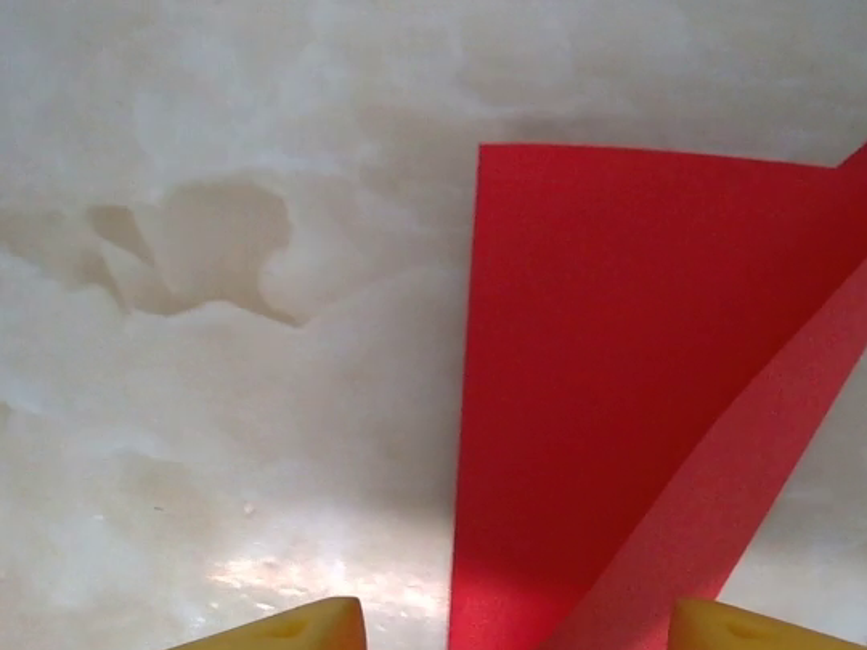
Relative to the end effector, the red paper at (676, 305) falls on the right.
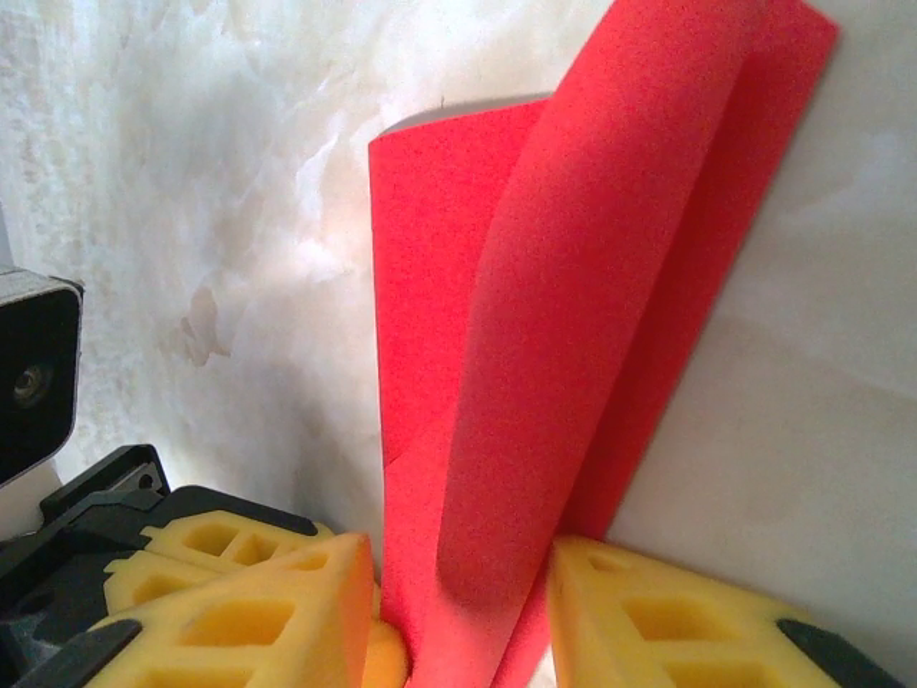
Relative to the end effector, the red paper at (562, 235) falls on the right.
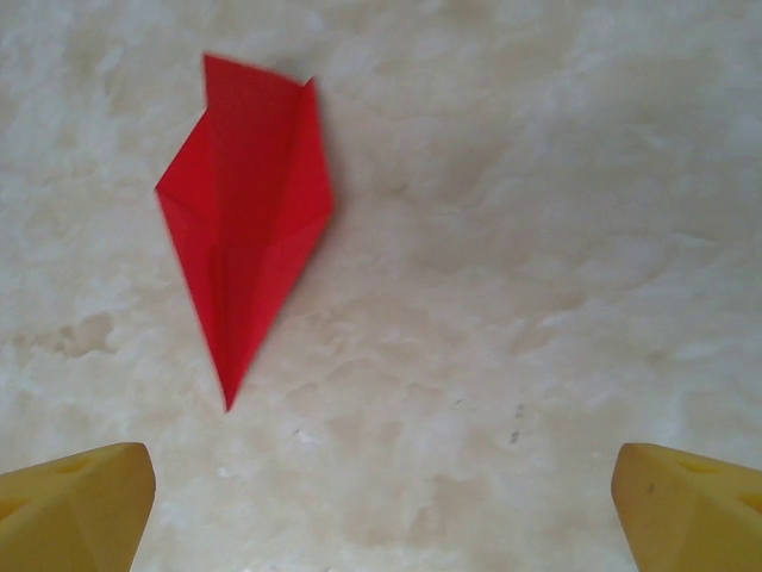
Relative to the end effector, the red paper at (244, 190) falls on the left.
